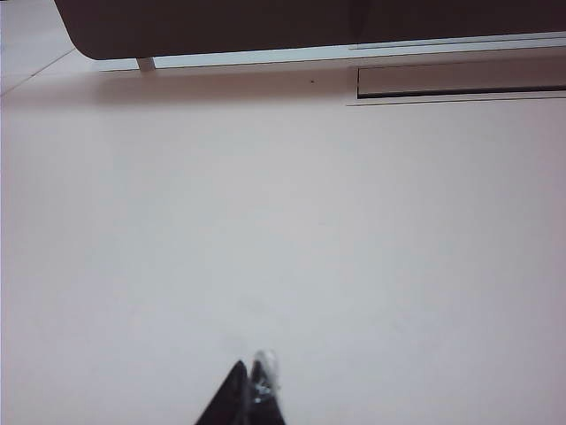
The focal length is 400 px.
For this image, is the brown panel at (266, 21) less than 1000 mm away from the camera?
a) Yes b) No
a) Yes
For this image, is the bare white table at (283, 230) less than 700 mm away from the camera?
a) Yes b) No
a) Yes
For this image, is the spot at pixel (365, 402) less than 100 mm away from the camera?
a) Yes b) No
b) No
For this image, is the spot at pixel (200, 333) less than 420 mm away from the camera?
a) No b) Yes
b) Yes
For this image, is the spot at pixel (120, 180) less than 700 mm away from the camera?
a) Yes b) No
a) Yes
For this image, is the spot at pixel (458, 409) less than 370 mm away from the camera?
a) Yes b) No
a) Yes
